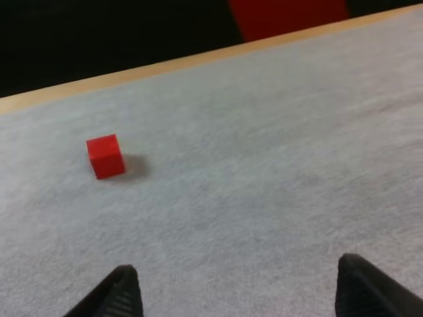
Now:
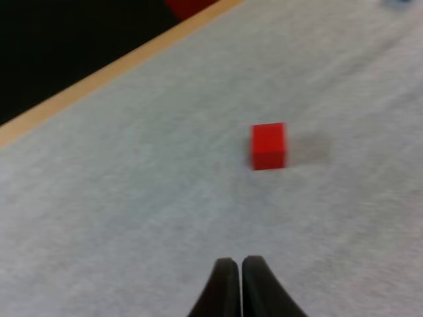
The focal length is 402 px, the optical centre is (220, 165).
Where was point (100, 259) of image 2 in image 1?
[130, 186]
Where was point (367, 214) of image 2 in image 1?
[367, 214]
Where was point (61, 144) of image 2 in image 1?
[128, 98]
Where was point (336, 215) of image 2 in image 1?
[339, 208]
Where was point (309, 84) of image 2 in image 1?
[350, 105]
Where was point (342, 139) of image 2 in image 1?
[365, 153]
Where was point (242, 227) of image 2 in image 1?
[255, 195]
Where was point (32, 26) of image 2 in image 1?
[134, 13]
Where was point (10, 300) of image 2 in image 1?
[48, 195]
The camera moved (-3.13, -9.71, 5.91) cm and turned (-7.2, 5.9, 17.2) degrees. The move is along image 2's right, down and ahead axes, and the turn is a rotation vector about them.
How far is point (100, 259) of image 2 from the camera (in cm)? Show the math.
Same point in image 1: (130, 186)
Lens distortion: small
Without the rotation = (130, 186) rotated by (7.2, -5.9, -17.2) degrees = (89, 169)
Parallax in y = 169 - 259 = -90 px
Pixels from centre = 169 - 165 = 4 px
Depth = (focal length * move down - pixels from centre * move ahead) / parallax = (402 * (-9.71) - 4 * 5.91) / (-90) = (-3903.42 - 23.64) / (-90) = -3927.06 / (-90) = 43.6 cm
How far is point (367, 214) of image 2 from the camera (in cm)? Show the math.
Same point in image 1: (367, 214)
Lens distortion: small
Without the rotation = (367, 214) rotated by (7.2, -5.9, -17.2) degrees = (322, 125)
Parallax in y = 125 - 214 = -89 px
Pixels from centre = 125 - 165 = -40 px
Depth = (focal length * move down - pixels from centre * move ahead) / parallax = (402 * (-9.71) - (-40) * 5.91) / (-89) = (-3903.42 - (-236.4)) / (-89) = -3667.02 / (-89) = 41.2 cm
